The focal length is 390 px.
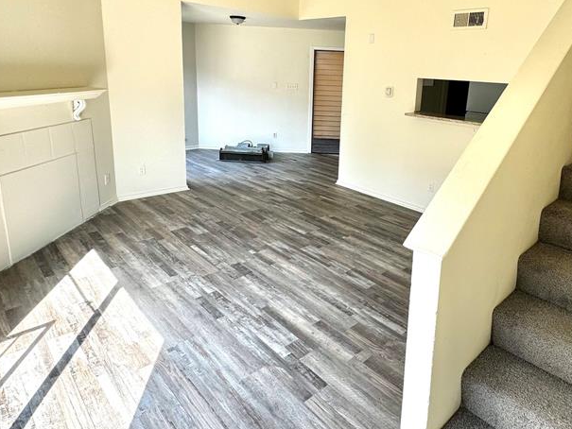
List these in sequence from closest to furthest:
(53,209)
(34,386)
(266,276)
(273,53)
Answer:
(34,386) < (266,276) < (53,209) < (273,53)

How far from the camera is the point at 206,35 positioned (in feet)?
23.8

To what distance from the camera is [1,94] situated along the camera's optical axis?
10.0 feet

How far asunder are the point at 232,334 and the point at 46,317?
1.24 m

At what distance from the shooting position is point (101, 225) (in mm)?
4393

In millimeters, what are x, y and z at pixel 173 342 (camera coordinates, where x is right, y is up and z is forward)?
(-651, -751, 2627)

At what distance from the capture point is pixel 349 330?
2642 mm

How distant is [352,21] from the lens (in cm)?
475

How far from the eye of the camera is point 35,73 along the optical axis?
3515 millimetres

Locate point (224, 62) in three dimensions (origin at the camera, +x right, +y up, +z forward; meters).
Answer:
(-1.12, 2.91, 7.35)

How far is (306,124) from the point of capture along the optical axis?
7.67 metres

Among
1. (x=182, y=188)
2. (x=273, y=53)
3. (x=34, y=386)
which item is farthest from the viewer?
(x=273, y=53)

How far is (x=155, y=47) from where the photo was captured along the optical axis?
4.59 metres

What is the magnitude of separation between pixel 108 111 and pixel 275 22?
3171mm

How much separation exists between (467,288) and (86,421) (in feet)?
6.11

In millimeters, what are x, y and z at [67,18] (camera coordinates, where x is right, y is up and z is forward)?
(-1993, 1844, 3732)

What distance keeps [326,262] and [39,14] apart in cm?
323

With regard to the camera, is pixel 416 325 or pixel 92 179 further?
pixel 92 179

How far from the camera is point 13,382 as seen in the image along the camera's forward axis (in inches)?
94.4

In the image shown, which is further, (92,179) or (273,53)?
(273,53)

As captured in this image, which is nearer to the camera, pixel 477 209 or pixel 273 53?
pixel 477 209

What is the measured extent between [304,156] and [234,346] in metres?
5.41

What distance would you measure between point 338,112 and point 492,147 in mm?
6584
